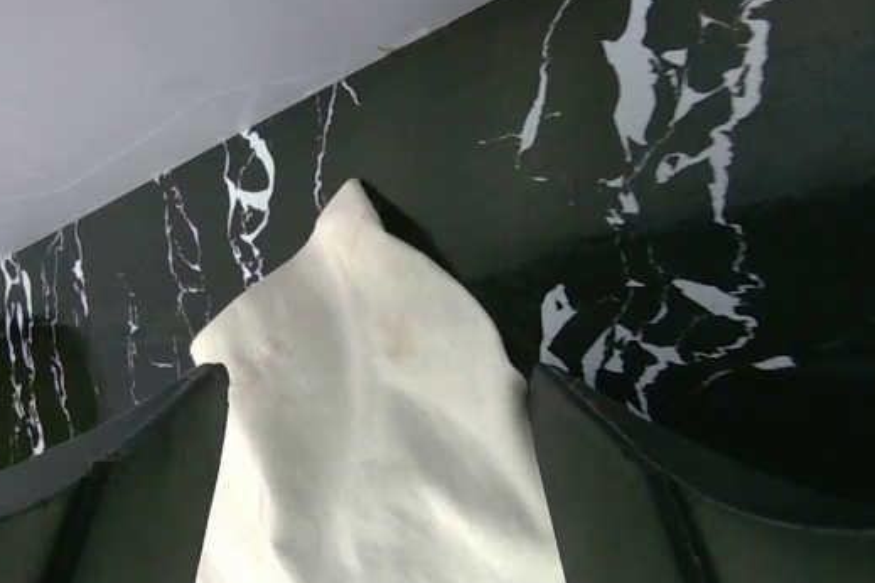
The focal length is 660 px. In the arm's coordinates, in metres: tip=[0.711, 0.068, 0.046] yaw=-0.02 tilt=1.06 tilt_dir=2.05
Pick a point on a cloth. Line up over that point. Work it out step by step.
Cloth: at (380, 555)
Going straight down, the gripper lands at: (435, 370)
Gap right in the picture ≈ -0.019 m
Gap up in the picture ≈ -0.051 m
Picture right, in the arm's axes = (cos(yaw), sin(yaw)) = (cos(-0.02), sin(-0.02)) = (1.000, -0.020)
Picture up, in the arm's axes = (-sin(yaw), cos(yaw)) = (0.020, 1.000)
Move = gap right * picture right + gap up * picture up = -0.019 * (1.000, -0.020) + (-0.051) * (0.020, 1.000) = (-0.020, -0.051) m
Goal = tip + move = (0.711, 0.068) + (-0.020, -0.051) = (0.691, 0.017) m
Distance to move = sqrt((-0.020)^2 + (-0.051)^2) = 0.055 m
Already lined up (within 0.02 m)? 0.055 >= 0.02, so no
